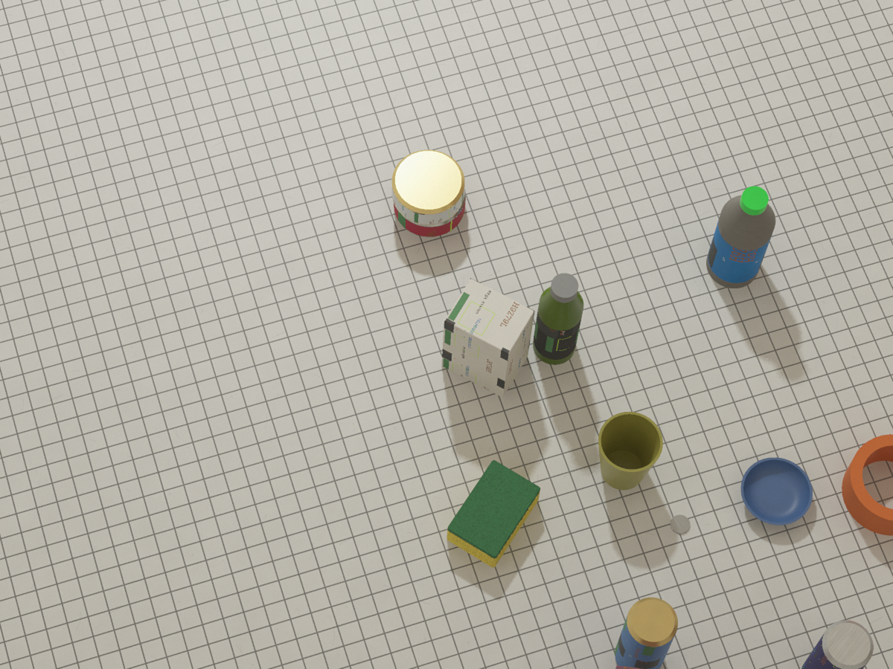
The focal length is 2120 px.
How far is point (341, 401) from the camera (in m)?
2.42
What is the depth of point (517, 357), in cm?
238.1
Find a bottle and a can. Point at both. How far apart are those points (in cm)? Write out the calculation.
Bottle: at (741, 238), depth ≈ 238.0 cm
Can: at (428, 186), depth ≈ 245.5 cm
Gap in the image plane ≈ 35.8 cm
Depth gap = 245.5 - 238.0 = 7.5 cm
Total distance = √(gap in the image plane² + depth gap²) = √(35.8² + 7.5²) = 36.6 cm
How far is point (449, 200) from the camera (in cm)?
244.8
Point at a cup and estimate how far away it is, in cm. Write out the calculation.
Location: (628, 449)
Edges: (630, 412), (630, 488)
Size in the image = 488 - 412 = 76 px
Physical size ≈ 8.8 cm
Distance from the camera = focal length · physical size / size in the image = 2120 · 8.8 / 76 = 245.5 cm
